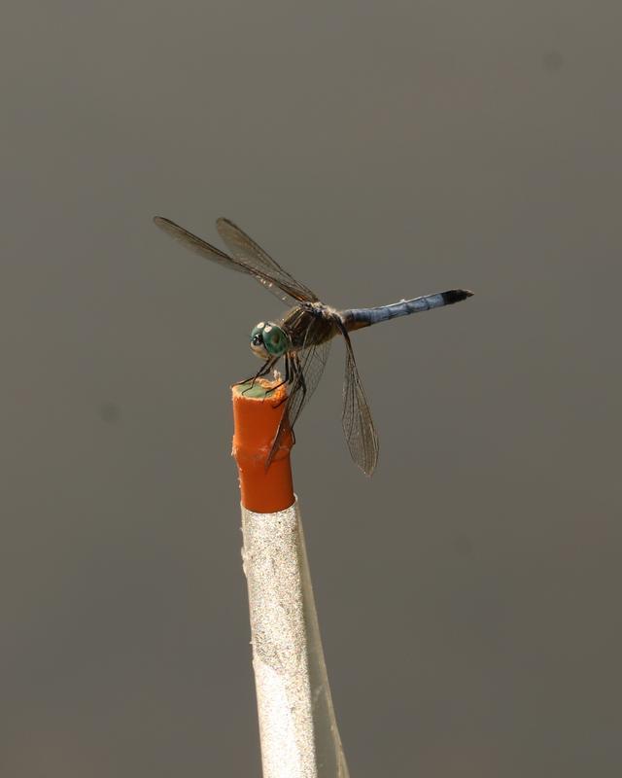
- What's the actual width across the dragonfly located at (x=305, y=333)? In centimeters, please.
= 5.0
